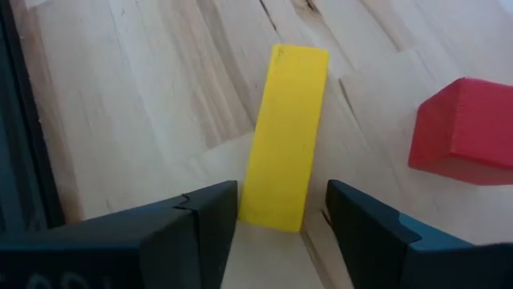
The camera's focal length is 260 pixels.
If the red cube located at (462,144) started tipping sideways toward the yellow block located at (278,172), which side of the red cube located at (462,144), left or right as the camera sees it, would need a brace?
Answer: left
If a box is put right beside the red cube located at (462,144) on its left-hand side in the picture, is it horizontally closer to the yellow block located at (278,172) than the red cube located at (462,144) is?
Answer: yes
